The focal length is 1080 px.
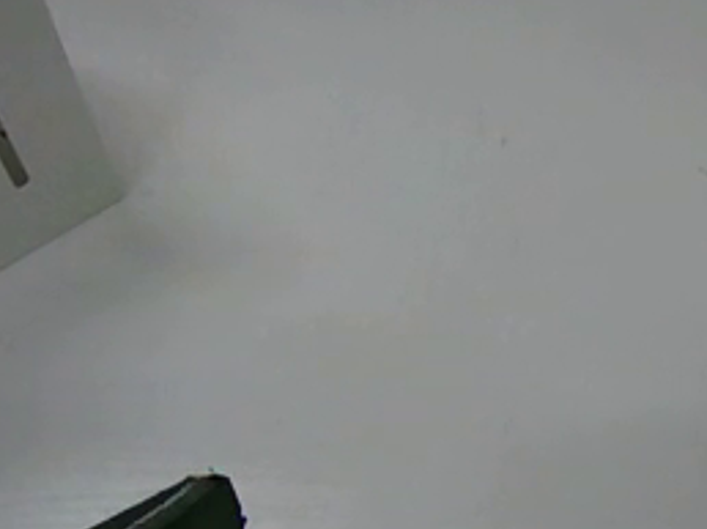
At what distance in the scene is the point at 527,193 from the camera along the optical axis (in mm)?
453

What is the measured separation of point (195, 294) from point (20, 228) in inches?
2.69

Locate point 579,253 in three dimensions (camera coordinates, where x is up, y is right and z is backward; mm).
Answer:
(5, 92, -435)

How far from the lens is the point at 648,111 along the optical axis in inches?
18.68

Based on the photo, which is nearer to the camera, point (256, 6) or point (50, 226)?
point (50, 226)

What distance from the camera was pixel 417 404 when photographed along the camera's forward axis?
1.321ft

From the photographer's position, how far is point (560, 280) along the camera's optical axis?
429mm

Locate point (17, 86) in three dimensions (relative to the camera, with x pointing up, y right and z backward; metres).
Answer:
(0.058, -0.109, -0.388)

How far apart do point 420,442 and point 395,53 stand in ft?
0.625

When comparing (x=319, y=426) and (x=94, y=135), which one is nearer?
(x=319, y=426)

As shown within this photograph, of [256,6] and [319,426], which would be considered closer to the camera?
[319,426]

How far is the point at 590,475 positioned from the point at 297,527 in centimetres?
10.6

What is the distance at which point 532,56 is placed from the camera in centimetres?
49.4

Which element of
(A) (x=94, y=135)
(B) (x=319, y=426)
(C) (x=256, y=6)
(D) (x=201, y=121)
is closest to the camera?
(B) (x=319, y=426)

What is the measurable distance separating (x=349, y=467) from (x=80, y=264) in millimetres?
137

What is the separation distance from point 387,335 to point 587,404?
3.19 inches

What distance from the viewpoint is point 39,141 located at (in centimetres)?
41.1

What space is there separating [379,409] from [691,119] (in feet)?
0.644

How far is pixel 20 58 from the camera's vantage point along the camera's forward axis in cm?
38.1

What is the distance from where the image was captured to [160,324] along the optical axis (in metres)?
0.428

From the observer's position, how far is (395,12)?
0.512m

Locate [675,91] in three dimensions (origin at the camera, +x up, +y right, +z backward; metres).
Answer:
(0.079, 0.145, -0.480)

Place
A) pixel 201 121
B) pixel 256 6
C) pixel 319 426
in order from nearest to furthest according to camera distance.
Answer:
pixel 319 426 → pixel 201 121 → pixel 256 6
